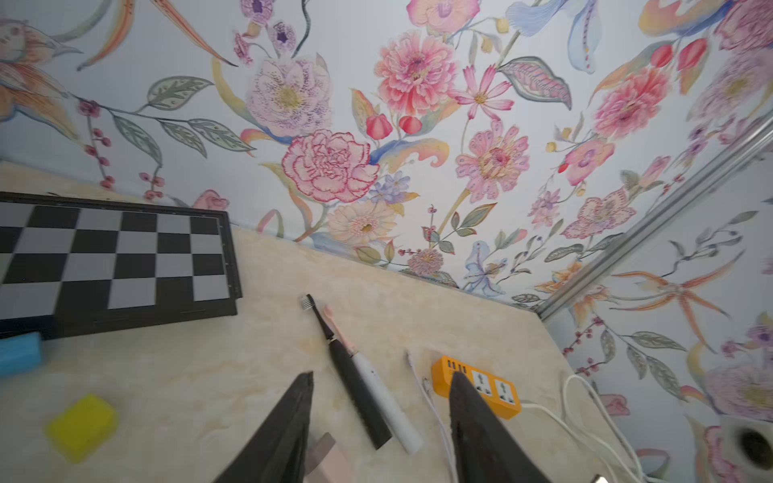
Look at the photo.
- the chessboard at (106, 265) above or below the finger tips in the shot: above
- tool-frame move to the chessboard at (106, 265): 299 millimetres to the left, then 72 millimetres down, then 185 millimetres forward
